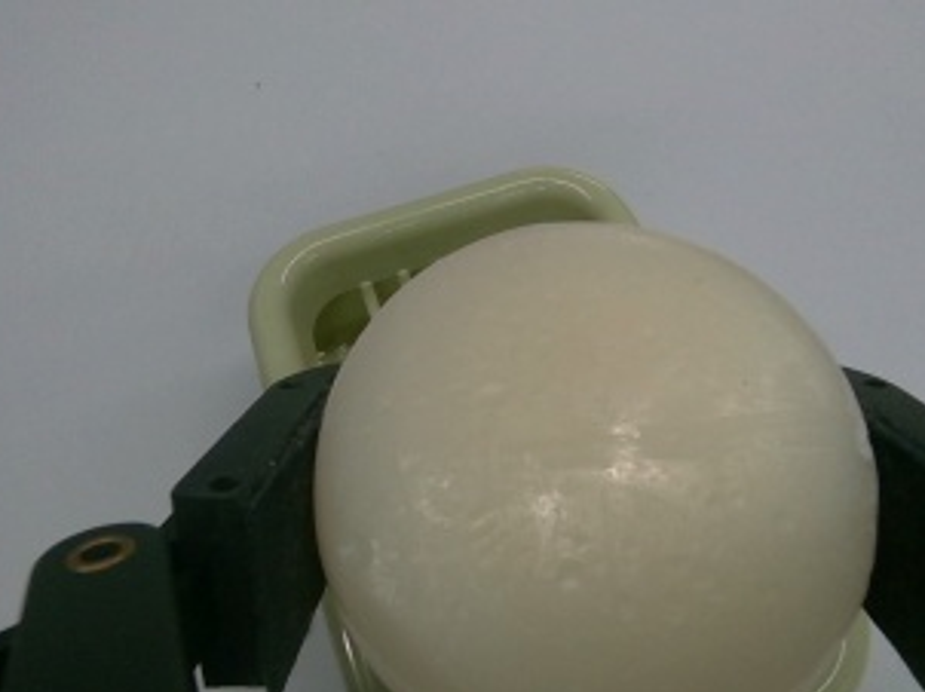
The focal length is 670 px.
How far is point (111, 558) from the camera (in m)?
0.064
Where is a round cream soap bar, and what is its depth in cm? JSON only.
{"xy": [598, 466], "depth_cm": 6.5}
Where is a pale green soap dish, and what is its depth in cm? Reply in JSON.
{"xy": [326, 283], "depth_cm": 14.4}
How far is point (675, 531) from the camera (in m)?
0.063
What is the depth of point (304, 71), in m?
0.210
